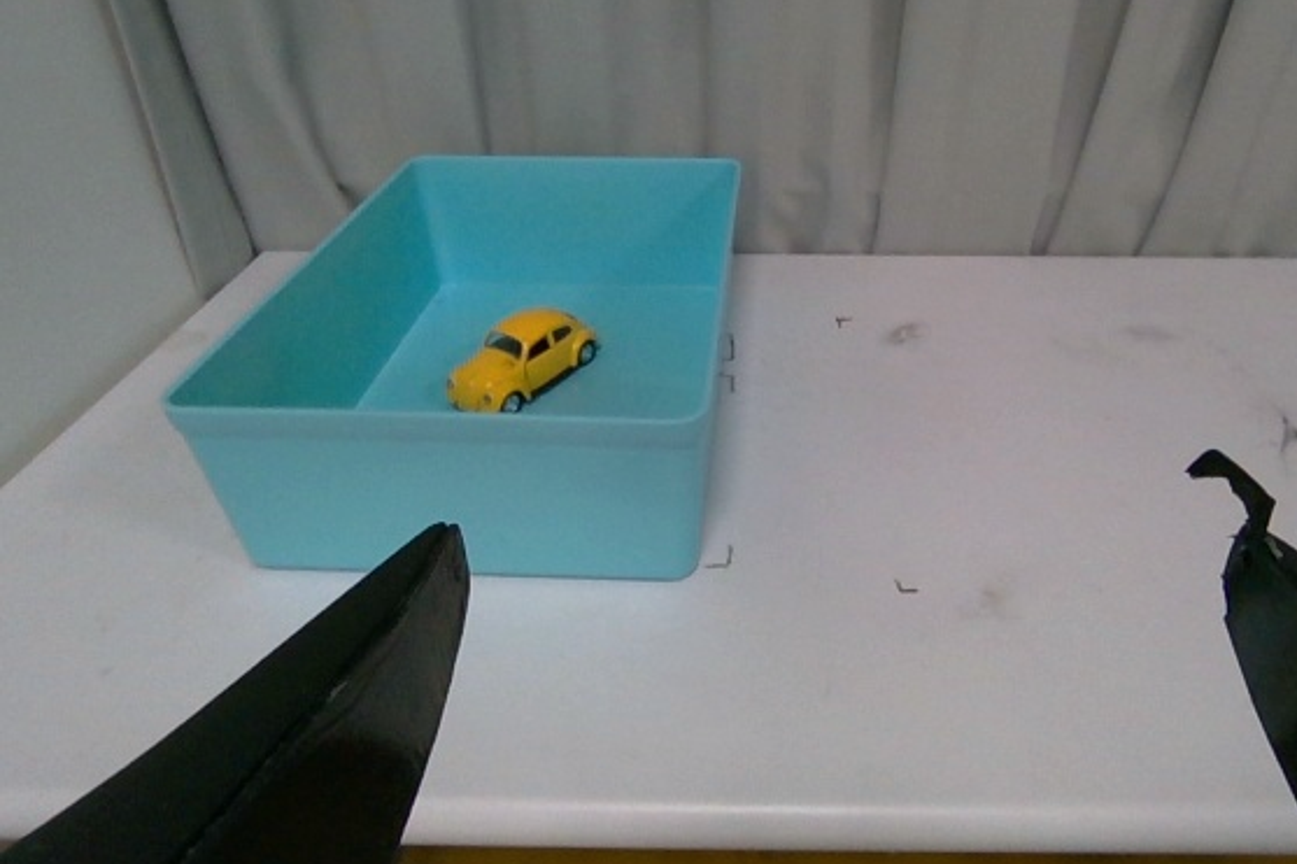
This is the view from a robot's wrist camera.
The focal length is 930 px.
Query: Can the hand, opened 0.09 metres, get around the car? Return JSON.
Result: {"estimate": true}
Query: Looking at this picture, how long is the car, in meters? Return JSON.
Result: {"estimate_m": 0.091}
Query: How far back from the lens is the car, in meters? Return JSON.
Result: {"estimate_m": 0.540}
